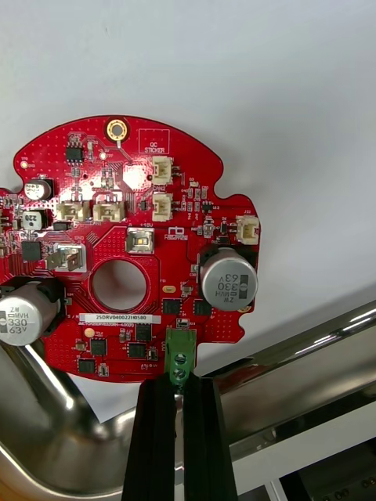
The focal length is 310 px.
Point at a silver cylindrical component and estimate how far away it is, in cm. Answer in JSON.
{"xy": [226, 279], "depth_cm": 9.4}
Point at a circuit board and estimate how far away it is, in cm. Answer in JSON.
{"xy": [82, 202], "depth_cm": 9.3}
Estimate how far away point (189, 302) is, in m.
0.11
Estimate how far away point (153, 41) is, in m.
0.10
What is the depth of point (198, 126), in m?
0.11
